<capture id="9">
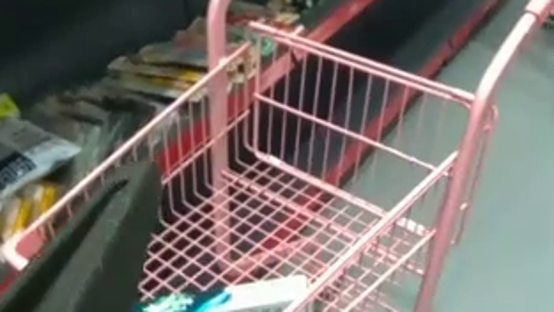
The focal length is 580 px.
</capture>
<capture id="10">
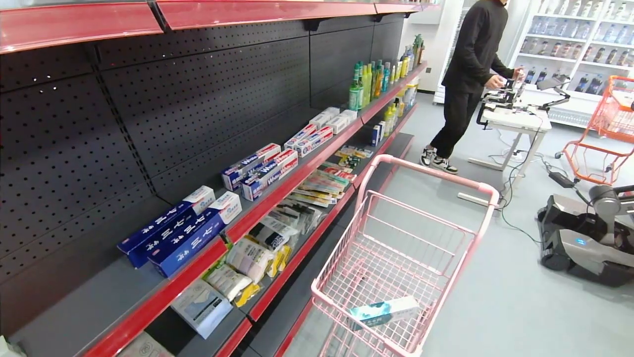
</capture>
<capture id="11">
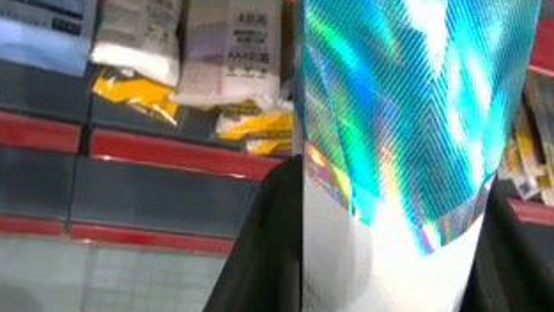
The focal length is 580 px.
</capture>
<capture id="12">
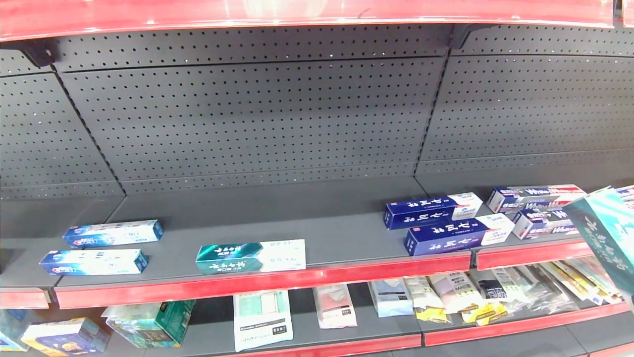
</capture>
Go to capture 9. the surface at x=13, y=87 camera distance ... 3.7 feet.
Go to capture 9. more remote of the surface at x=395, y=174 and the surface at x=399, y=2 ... The surface at x=399, y=2.
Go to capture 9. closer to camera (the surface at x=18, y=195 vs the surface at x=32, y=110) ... The surface at x=18, y=195.
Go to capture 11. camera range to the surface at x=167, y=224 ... 3.6 feet.
